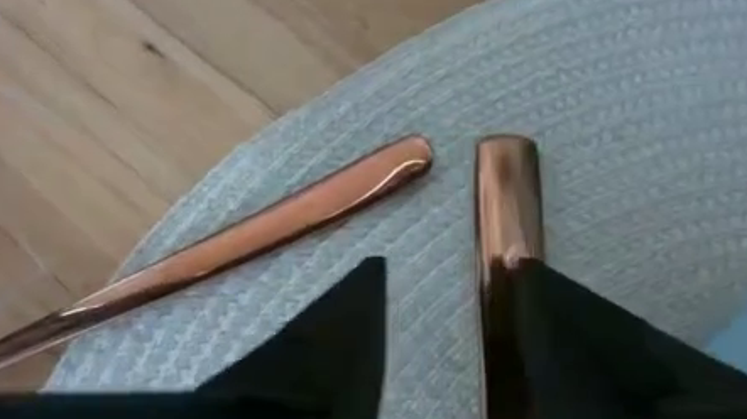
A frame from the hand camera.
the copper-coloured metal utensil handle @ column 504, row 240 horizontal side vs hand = right
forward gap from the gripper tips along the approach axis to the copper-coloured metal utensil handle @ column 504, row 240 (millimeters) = 12
